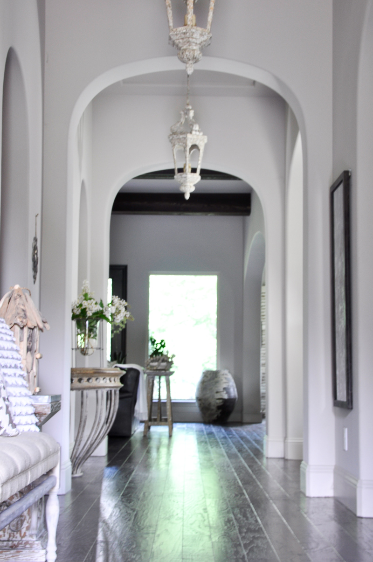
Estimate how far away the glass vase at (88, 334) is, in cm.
494.9
